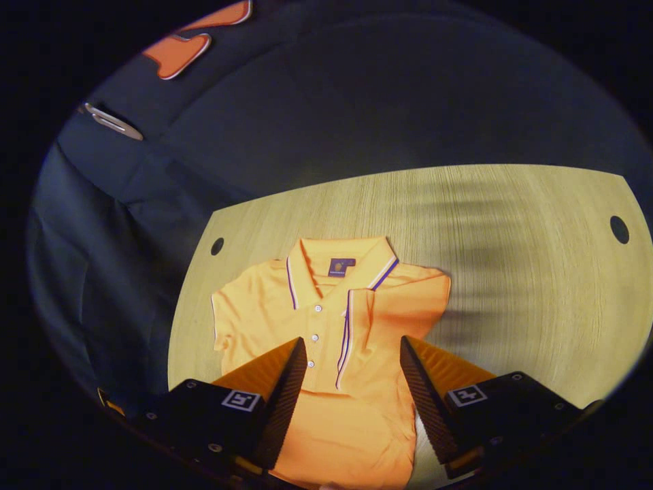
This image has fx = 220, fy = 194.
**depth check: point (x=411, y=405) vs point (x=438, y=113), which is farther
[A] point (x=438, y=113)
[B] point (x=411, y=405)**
[A] point (x=438, y=113)

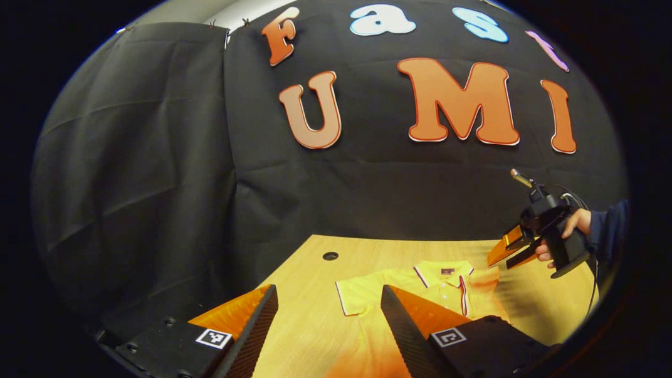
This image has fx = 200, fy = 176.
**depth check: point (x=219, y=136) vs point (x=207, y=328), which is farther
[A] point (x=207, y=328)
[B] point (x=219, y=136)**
[B] point (x=219, y=136)

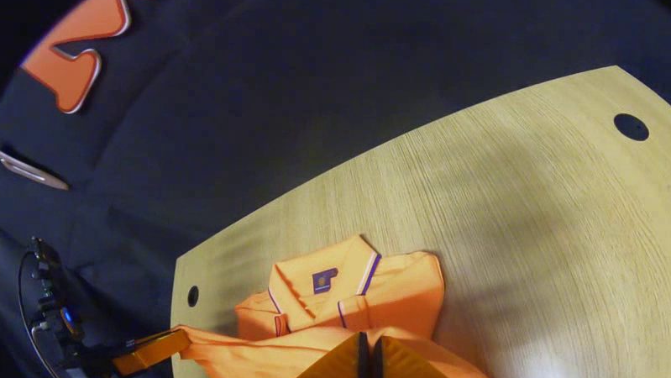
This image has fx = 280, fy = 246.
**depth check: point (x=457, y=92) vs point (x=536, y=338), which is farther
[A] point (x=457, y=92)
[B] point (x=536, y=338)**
[A] point (x=457, y=92)

